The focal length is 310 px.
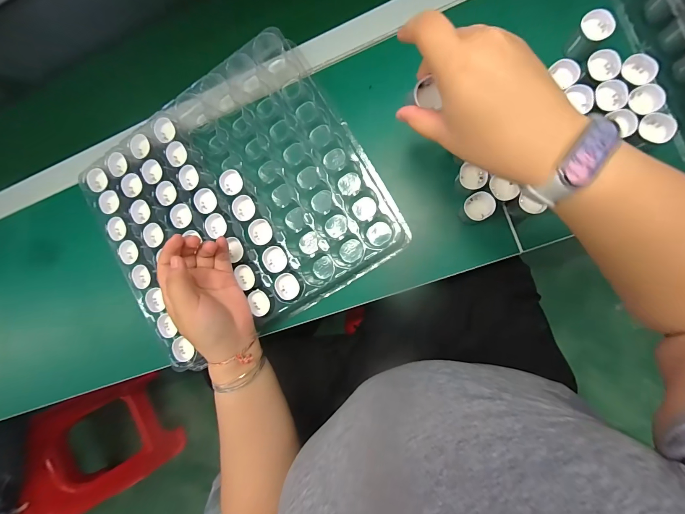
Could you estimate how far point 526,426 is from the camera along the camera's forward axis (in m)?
0.19

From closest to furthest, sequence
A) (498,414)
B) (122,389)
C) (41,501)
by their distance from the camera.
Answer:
1. (498,414)
2. (41,501)
3. (122,389)

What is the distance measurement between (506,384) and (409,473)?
0.11 meters

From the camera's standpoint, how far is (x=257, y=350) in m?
0.34

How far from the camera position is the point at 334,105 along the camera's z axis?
383mm

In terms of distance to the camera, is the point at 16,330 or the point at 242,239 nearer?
the point at 242,239

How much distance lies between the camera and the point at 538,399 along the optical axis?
225 mm

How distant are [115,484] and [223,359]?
1.10 m

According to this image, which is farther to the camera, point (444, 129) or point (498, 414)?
point (444, 129)

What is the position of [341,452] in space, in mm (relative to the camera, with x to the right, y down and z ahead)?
(-1, 163, 255)

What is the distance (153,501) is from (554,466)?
1705 millimetres

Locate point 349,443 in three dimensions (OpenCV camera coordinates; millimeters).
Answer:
(5, 155, 255)

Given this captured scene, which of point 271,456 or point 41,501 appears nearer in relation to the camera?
point 271,456

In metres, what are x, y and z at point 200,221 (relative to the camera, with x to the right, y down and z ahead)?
(-0.173, -0.043, 0.373)

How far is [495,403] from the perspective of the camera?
21.2cm

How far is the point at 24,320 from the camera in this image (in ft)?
2.09

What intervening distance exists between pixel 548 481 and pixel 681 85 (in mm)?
417

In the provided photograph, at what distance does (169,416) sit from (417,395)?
132.0 centimetres

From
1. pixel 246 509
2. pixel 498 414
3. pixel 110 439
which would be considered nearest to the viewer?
pixel 498 414

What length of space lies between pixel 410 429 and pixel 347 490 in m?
0.07

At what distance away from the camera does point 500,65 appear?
0.19 m

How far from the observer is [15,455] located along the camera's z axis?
0.75 metres

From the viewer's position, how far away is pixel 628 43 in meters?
0.33
